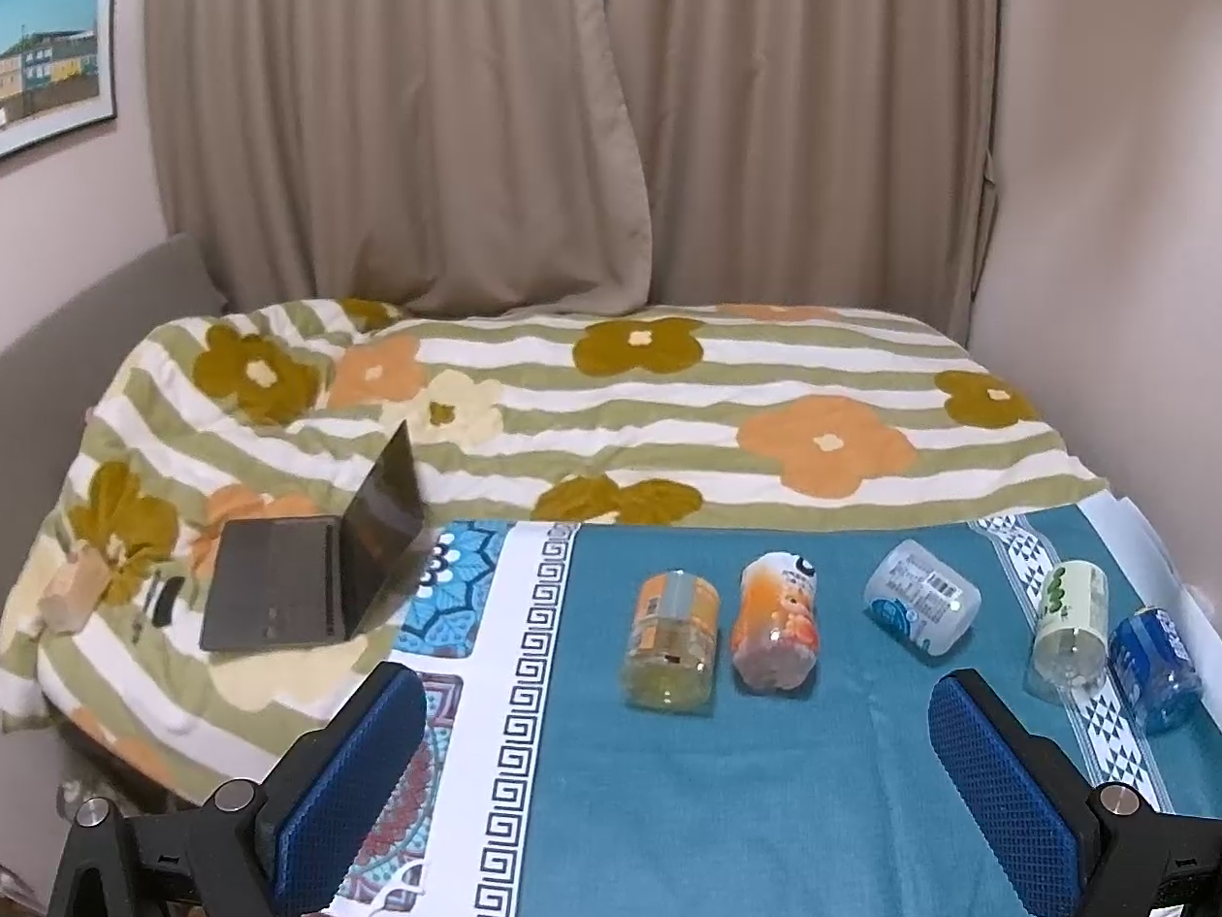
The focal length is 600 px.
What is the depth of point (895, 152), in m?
1.312
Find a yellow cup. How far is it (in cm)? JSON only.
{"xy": [671, 642], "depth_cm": 37.0}
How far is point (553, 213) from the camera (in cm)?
128.9
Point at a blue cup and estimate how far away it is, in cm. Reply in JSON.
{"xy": [1153, 667], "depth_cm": 34.0}
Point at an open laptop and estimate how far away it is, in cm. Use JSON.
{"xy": [317, 560], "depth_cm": 76.4}
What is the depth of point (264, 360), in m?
1.046
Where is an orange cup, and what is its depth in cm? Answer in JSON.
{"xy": [778, 635], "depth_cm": 37.6}
